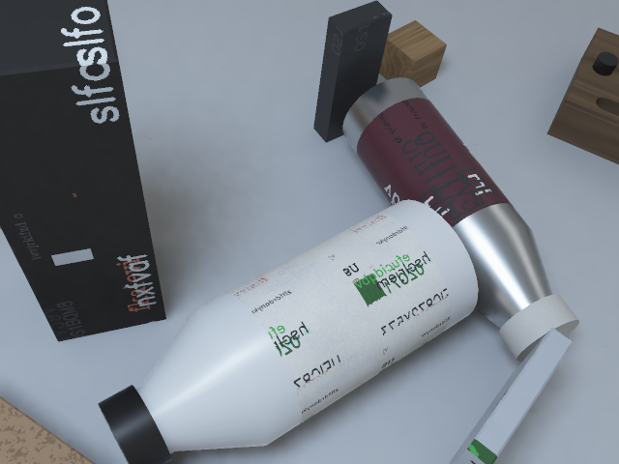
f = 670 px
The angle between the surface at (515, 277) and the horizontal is 26°.
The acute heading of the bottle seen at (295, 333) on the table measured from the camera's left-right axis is 34°.
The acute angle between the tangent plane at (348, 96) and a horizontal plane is 90°.
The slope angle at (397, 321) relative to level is 48°.
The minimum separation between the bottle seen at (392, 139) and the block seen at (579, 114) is 7.2 cm.
